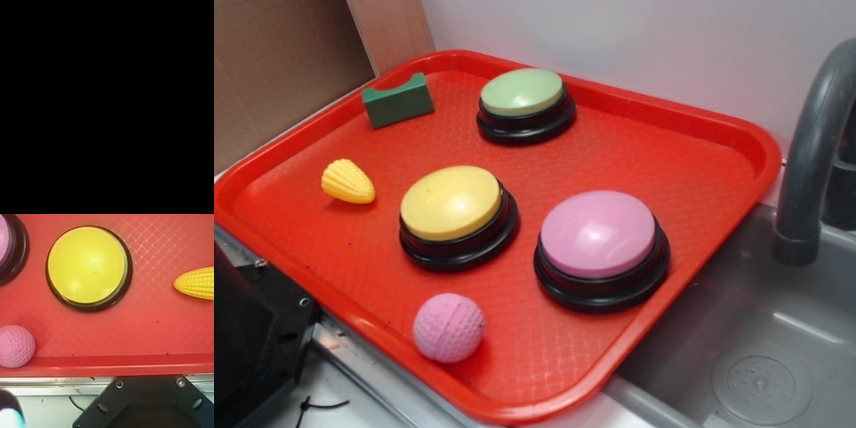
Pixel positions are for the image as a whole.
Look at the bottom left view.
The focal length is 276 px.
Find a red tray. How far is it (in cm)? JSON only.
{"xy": [126, 353], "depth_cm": 28.6}
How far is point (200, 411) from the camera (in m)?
0.261
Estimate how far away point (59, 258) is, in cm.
25.5
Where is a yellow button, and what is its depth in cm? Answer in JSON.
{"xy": [89, 266], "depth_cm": 25.3}
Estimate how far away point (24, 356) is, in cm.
26.0
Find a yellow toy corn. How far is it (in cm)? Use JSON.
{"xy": [198, 282], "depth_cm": 26.6}
